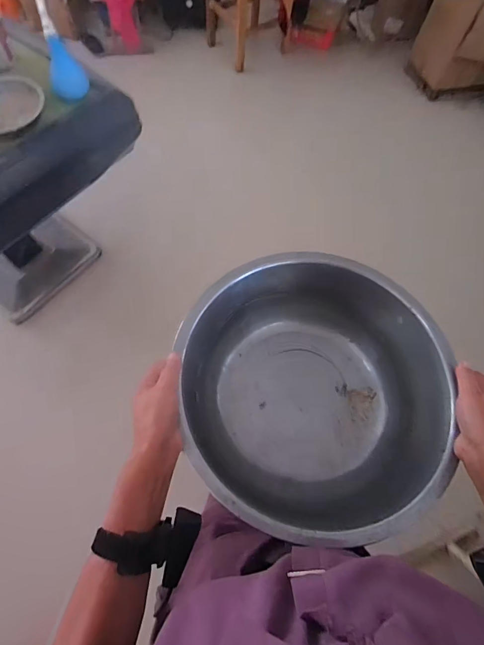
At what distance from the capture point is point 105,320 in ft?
4.463

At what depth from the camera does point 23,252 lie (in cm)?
156.6

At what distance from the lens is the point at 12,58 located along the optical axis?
109.2cm

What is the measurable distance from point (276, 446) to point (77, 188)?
3.083 feet

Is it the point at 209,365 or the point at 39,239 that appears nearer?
the point at 209,365

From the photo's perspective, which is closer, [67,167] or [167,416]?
[167,416]

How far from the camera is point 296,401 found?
0.581 meters

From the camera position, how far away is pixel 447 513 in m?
1.302

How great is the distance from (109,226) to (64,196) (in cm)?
65.4

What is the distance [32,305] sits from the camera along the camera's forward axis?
159.1 cm

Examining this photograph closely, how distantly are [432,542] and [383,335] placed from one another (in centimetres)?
121.0

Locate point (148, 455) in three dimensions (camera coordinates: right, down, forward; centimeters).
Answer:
(-9.8, 14.1, 38.0)

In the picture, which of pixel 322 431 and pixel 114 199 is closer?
pixel 322 431

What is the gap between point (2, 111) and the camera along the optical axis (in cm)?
98.2

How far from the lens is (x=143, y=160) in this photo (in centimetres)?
160.6

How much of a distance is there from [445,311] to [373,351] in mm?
1543

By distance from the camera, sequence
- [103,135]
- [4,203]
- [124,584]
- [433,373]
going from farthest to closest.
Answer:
[103,135], [4,203], [433,373], [124,584]

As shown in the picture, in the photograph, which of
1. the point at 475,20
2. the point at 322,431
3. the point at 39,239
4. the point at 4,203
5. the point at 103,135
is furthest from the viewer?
the point at 475,20

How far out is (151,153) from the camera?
1.600m

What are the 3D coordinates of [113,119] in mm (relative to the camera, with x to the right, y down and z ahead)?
(-378, -599, 1059)

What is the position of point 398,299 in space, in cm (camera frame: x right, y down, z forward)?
(23.4, -3.4, 53.6)

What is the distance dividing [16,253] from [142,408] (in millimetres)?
1473

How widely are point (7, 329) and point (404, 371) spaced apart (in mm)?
1582
